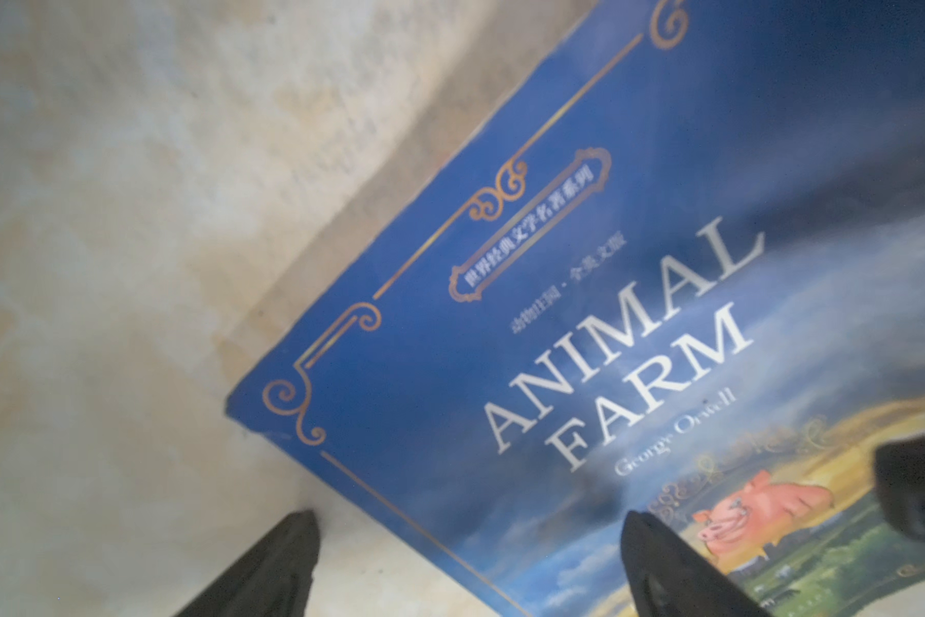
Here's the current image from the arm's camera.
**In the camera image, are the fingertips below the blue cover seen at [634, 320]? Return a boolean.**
True

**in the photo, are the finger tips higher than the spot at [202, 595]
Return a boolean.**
True

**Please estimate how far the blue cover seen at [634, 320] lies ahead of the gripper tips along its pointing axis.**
1.2 cm

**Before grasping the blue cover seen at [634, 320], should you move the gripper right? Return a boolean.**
True

